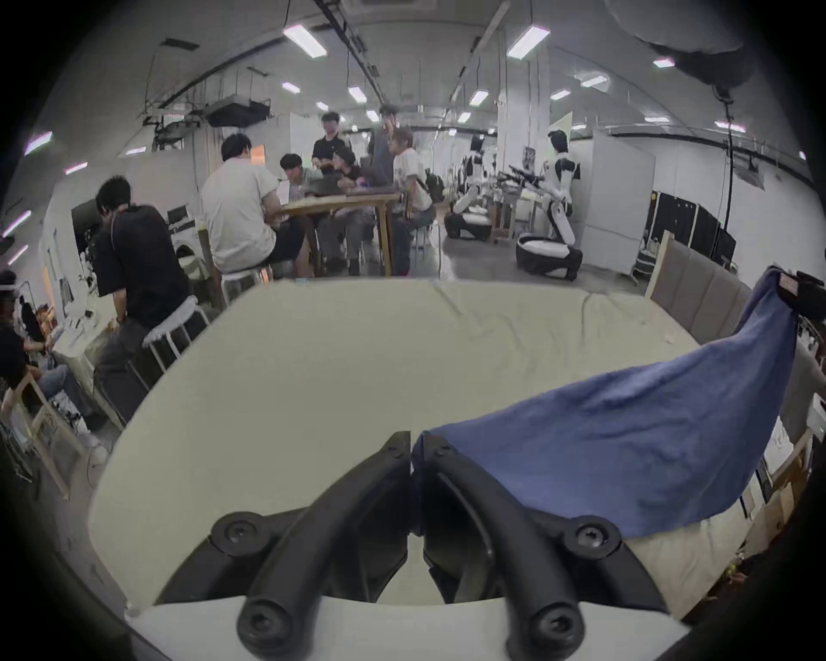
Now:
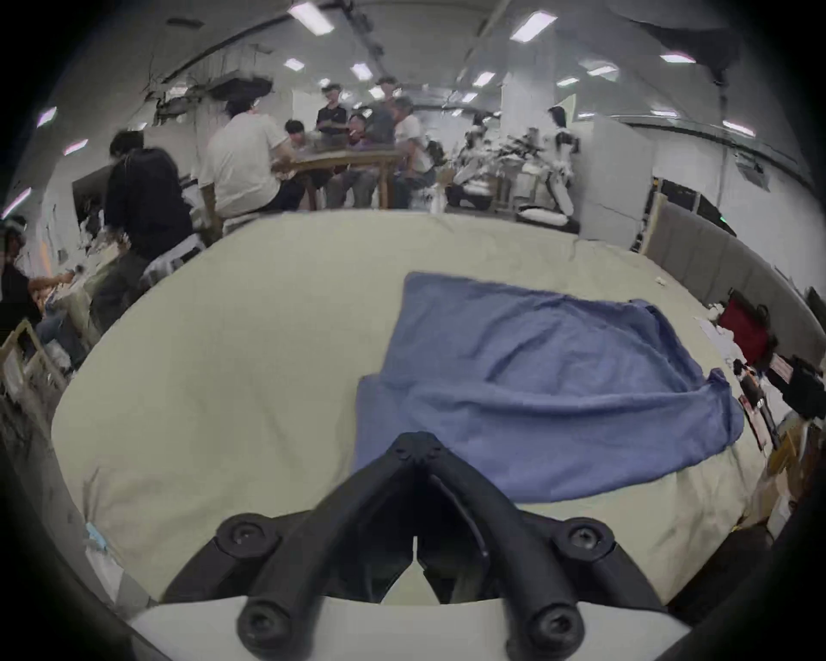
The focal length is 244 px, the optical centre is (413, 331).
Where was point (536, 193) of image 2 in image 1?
[535, 216]
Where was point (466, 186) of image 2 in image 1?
[465, 215]
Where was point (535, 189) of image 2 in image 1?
[534, 211]
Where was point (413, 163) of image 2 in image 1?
[412, 201]
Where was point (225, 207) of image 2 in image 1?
[221, 261]
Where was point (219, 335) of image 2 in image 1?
[240, 480]
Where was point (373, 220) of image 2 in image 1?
[373, 290]
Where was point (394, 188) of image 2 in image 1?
[394, 228]
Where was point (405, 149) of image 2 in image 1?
[404, 187]
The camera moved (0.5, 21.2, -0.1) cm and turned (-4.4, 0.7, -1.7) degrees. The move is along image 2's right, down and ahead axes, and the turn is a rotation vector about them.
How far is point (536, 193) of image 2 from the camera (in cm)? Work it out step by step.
Match in image 1: (535, 216)
Lens distortion: too large to triangulate
Depth by eye ≈ 361.3 cm
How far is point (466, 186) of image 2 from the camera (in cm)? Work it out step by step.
Match in image 1: (465, 215)
Lens distortion: too large to triangulate
Depth by eye ≈ 310.9 cm
